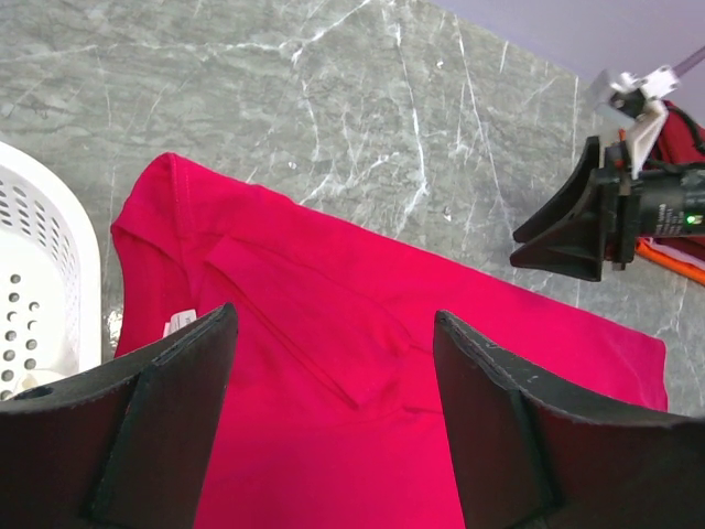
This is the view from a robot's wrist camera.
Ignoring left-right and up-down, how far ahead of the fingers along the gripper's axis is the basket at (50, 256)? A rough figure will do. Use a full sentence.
Depth-wise, along the approach, the basket at (50, 256) lies in front of the fingers by 97 mm.

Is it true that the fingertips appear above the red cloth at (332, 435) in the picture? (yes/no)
Yes.

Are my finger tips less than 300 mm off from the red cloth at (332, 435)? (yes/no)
yes

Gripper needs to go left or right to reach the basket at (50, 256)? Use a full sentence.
Relative to the end effector, the basket at (50, 256) falls on the left.

